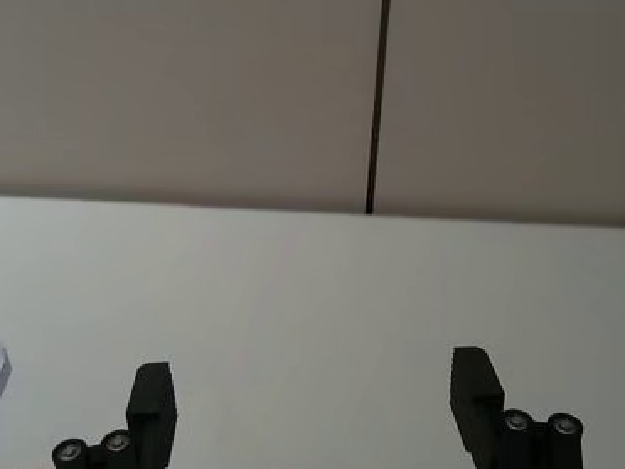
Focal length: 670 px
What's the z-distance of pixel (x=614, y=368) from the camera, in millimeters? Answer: 329 mm
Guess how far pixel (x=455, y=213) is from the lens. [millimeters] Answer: 397 mm
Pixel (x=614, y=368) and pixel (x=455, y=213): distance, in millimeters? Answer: 121 mm
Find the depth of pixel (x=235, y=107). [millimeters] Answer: 361 mm
